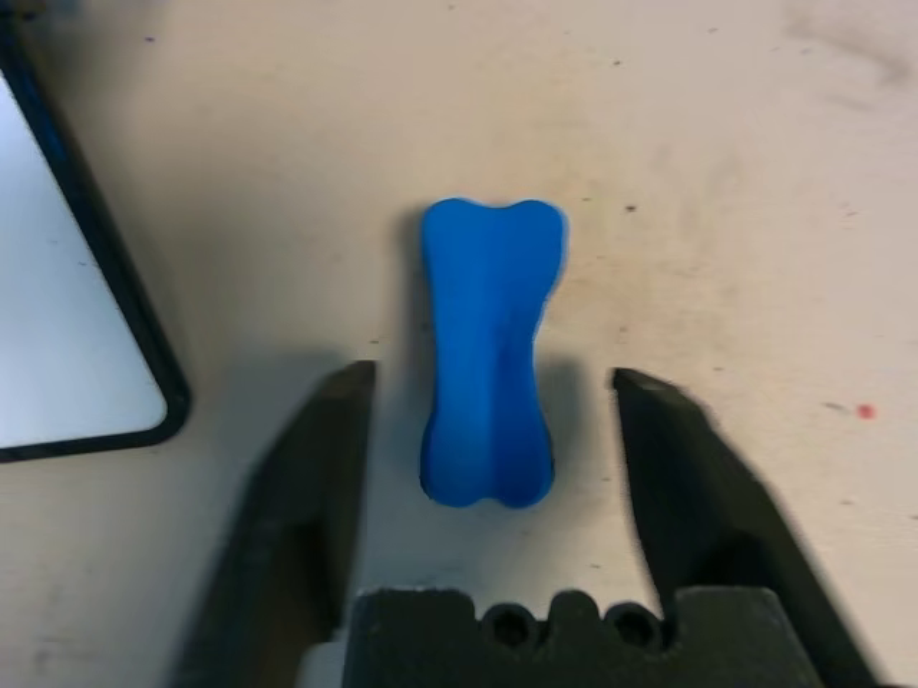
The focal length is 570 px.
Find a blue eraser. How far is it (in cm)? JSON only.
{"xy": [488, 351], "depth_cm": 12.9}
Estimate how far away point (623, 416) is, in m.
0.116
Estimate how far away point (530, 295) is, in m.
0.129
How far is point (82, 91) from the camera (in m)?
0.140
